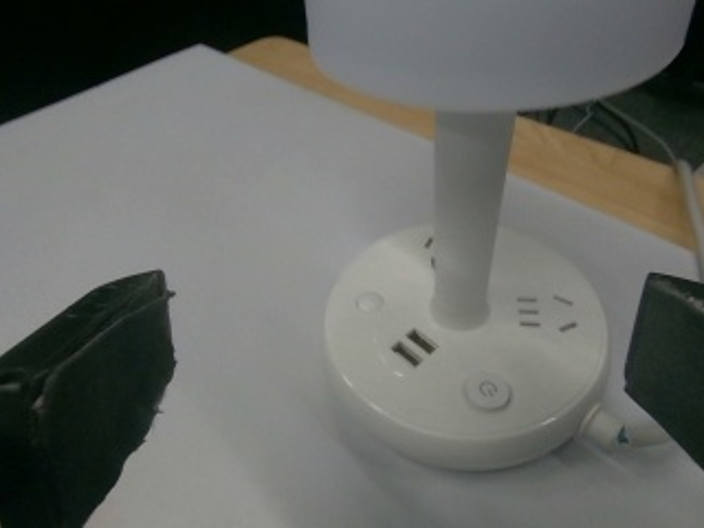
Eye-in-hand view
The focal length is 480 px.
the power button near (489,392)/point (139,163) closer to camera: the power button near (489,392)
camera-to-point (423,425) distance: 16.8 cm
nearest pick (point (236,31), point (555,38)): point (555,38)
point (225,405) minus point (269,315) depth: -3.5 cm
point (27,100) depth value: 57.0 cm
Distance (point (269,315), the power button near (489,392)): 12.2 cm
